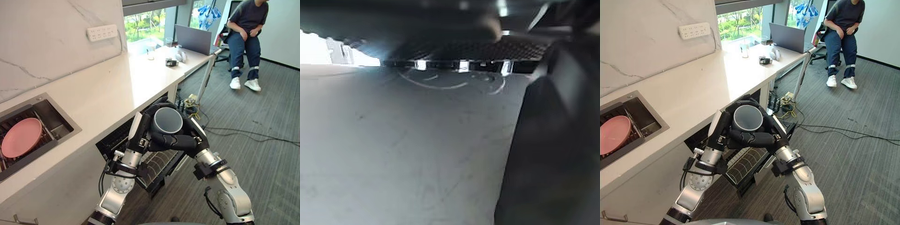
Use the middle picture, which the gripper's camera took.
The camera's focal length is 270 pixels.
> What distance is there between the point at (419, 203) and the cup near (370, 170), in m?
0.016 m
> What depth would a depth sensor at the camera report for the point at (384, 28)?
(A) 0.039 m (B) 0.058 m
B
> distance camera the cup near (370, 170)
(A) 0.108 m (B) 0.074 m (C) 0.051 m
B
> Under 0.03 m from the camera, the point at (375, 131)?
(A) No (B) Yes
A
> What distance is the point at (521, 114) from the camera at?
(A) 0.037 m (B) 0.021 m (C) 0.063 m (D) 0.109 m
C
